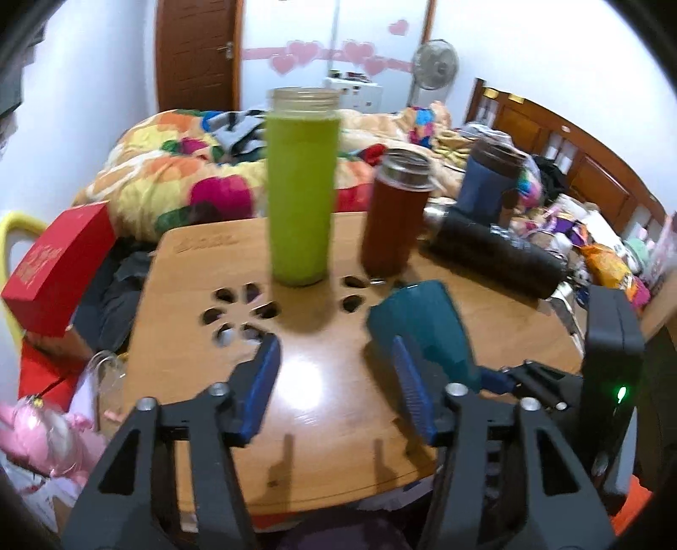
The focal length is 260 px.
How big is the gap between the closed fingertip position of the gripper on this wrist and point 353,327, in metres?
0.103

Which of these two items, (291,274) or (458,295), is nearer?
(291,274)

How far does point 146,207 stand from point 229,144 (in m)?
0.330

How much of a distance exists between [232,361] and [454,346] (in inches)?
6.67

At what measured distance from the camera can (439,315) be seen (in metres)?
0.157

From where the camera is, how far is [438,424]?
6.4cm

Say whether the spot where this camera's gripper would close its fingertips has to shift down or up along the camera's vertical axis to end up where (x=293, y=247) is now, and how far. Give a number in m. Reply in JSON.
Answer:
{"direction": "up", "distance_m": 0.058}

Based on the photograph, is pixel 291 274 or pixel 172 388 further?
pixel 291 274

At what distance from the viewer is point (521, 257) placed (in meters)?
0.260

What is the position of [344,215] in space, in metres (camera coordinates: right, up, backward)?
(0.007, 0.081, -0.362)

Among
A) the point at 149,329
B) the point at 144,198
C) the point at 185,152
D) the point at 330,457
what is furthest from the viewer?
the point at 185,152

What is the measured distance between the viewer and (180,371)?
0.584 ft

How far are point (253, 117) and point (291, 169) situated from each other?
2.164 feet

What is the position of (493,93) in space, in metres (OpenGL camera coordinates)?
(0.948, 1.102, -1.094)

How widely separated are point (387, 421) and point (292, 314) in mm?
126

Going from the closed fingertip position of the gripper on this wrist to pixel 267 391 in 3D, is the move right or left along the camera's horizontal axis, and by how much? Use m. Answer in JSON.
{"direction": "left", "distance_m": 0.027}

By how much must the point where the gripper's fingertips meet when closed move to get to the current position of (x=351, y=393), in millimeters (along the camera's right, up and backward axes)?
(10, -58, -57)

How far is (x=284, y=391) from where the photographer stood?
0.182 m

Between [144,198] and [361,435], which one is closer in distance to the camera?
[361,435]

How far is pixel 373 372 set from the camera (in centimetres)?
20.2

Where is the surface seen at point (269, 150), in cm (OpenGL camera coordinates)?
(-5.0, 8.9, -17.0)

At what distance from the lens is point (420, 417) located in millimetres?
73

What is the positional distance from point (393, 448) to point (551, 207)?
1.104 metres

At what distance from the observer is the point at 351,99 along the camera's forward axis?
1.454m

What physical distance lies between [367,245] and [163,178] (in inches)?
17.17

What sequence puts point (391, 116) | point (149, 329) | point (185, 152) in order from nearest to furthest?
1. point (149, 329)
2. point (185, 152)
3. point (391, 116)

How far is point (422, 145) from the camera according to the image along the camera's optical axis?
0.876 m
